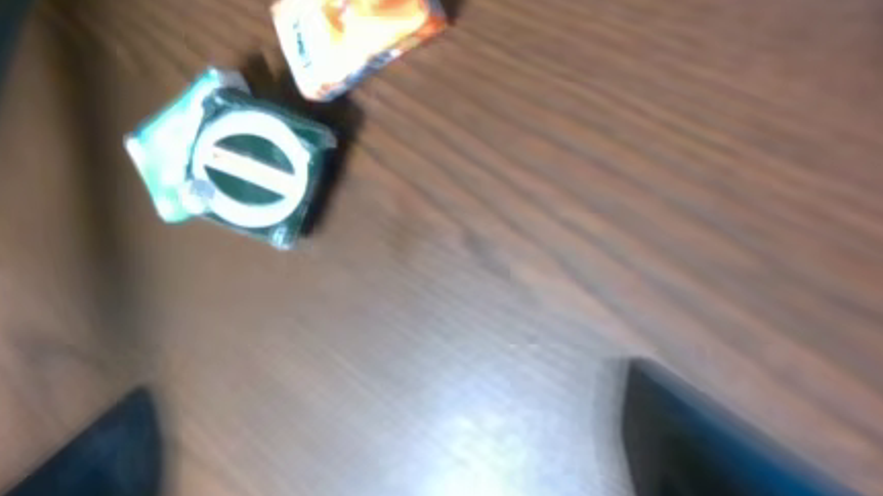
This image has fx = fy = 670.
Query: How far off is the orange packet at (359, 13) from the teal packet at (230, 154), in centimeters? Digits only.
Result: 9.1
